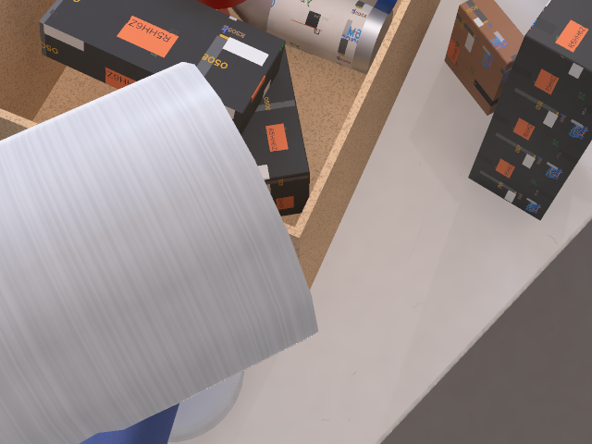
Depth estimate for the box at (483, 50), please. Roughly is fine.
774 millimeters
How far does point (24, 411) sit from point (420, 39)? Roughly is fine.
682 millimeters
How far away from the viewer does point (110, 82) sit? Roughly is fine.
712 millimeters
